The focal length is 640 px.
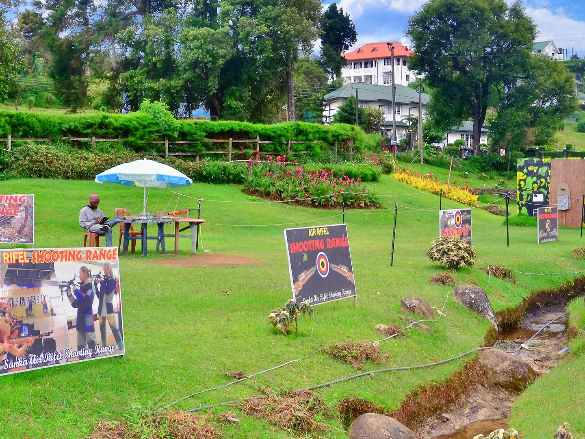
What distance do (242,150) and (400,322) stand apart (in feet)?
74.7

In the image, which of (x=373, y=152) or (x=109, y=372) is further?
(x=373, y=152)

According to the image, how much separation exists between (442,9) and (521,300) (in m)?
42.4

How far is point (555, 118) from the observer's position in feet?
166

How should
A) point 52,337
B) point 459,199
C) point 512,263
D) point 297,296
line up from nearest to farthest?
point 52,337, point 297,296, point 512,263, point 459,199

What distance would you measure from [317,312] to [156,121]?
65.8ft

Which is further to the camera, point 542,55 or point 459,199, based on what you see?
point 542,55

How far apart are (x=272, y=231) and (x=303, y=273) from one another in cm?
1218

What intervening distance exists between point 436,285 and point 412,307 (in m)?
2.50

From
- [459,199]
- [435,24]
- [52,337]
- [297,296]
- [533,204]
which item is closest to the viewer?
[52,337]

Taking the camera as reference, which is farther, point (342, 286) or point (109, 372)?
point (342, 286)

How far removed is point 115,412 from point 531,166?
24.2 meters

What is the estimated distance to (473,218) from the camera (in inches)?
1152

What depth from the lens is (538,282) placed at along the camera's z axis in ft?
49.2

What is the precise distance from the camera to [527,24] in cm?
5136

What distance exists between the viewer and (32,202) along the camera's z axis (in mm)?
14241

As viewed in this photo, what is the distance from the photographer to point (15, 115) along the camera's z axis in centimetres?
2485

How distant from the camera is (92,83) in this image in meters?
46.3

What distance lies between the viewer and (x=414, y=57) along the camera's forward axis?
53004mm

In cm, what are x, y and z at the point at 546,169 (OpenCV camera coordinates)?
(1041, -205, 2633)

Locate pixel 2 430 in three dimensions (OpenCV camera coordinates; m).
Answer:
(-2.46, 1.79, 5.38)

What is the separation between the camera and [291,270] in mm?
9134

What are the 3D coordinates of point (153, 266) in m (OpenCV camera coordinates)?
(-2.83, 0.95, 12.95)
